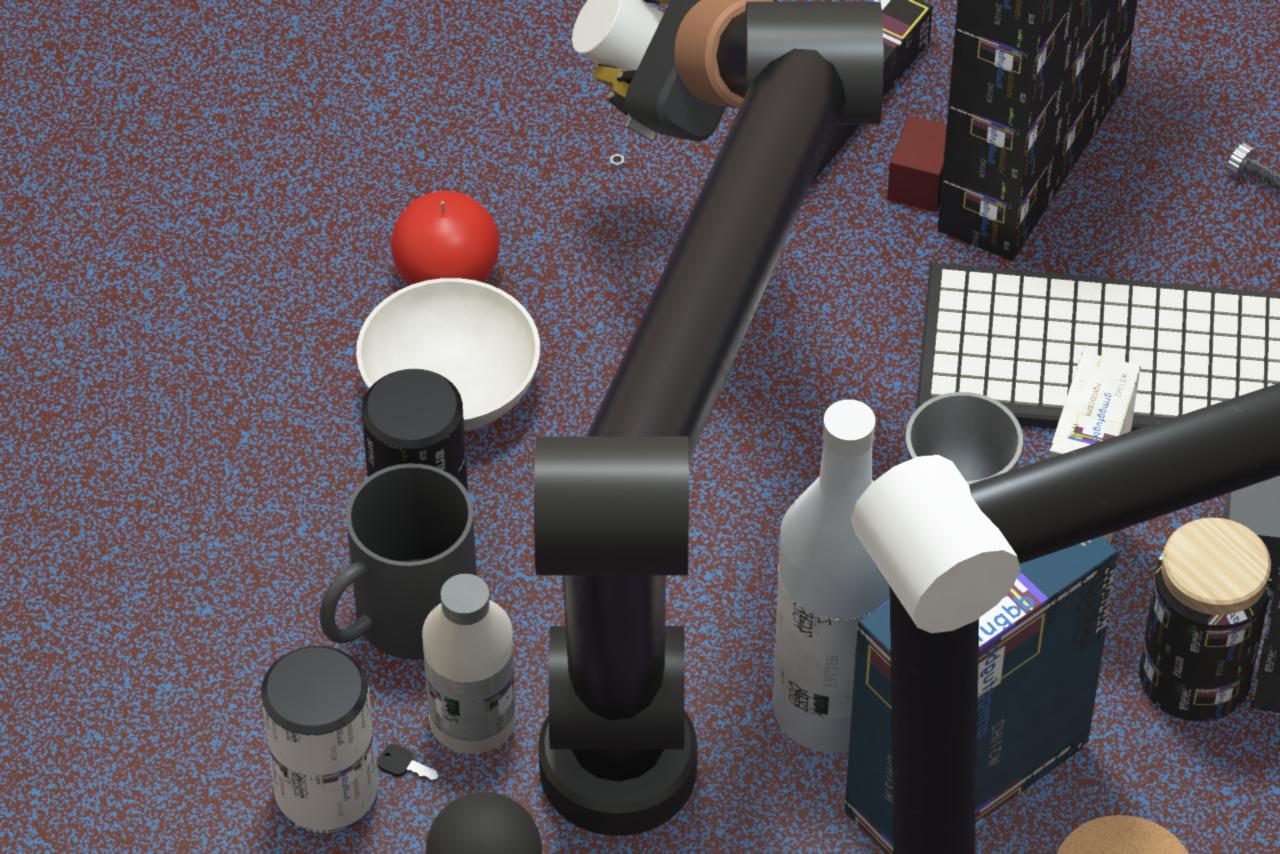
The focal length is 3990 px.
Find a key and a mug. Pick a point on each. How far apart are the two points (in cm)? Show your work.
Key: at (403, 763), depth ≈ 255.5 cm
Mug: at (401, 556), depth ≈ 264.8 cm
Difference in the image plane ≈ 13.0 cm
Depth difference = 264.8 − 255.5 = 9.3 cm
Straight-line distance = √(difference in the image plane² + depth difference²) = √(13.0² + 9.3²) = 16.0 cm
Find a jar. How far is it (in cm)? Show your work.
Location: (1205, 619)
Edges: (1149, 608), (1261, 630)
Size in pixels = √((1261 − 1149)² + (630 − 608)²) = 114 px
True size ≈ 7.1 cm
Distance from the camera = focal length × true size / size in pixels = 3990 × 7.1 / 114 = 248.5 cm
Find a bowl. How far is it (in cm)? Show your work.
Location: (455, 343)
Edges: (372, 312), (531, 381)
Size in pixels = √((531 − 372)² + (381 − 312)²) = 173 px
True size ≈ 12.0 cm
Distance from the camera = focal length × true size / size in pixels = 3990 × 12.0 / 173 = 276.8 cm
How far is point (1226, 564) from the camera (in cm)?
248.8
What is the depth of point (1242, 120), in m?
2.896
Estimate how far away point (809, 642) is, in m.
2.473
